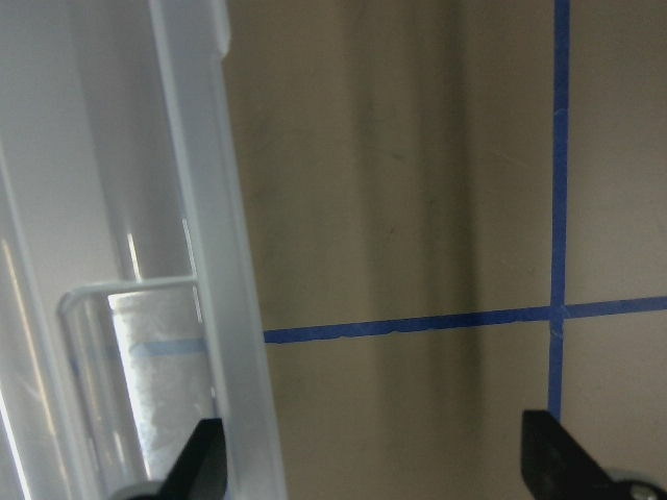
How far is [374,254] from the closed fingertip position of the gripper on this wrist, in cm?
17.0

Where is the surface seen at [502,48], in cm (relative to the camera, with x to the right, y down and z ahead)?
(10.4, -12.5, 30.1)

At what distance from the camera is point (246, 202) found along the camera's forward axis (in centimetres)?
30.8

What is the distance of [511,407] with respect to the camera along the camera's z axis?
34.8 cm

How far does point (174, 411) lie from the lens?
331 millimetres

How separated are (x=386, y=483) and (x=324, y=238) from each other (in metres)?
0.19

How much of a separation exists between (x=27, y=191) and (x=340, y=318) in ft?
0.69

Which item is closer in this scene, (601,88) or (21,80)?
(21,80)

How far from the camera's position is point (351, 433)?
34.4 cm

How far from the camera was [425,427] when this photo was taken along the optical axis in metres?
0.35

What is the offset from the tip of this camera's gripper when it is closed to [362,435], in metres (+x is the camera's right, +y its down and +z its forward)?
(0.007, 0.075, 0.184)

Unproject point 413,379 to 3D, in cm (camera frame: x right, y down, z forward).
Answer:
(5.4, 9.1, 33.9)

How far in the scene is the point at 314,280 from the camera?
321 millimetres

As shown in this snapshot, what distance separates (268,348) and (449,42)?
0.748 feet

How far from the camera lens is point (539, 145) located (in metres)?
0.31

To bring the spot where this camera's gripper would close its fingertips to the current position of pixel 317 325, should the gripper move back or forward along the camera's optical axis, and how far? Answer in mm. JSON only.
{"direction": "forward", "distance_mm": 167}

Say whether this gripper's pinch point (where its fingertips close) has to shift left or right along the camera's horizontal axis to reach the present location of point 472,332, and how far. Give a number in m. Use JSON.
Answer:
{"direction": "right", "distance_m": 0.083}

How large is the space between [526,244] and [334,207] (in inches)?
5.21

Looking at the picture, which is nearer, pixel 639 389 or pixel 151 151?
pixel 151 151

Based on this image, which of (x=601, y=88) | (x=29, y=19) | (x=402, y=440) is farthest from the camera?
(x=402, y=440)

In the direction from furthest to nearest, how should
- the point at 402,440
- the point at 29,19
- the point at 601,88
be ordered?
1. the point at 402,440
2. the point at 601,88
3. the point at 29,19

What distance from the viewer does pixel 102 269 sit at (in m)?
0.31

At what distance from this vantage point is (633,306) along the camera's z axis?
0.34 meters

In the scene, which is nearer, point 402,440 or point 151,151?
point 151,151

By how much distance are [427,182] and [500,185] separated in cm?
4.9

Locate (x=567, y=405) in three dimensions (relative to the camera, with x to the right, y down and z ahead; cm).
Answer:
(16.8, 11.3, 35.1)

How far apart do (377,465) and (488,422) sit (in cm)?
8.5
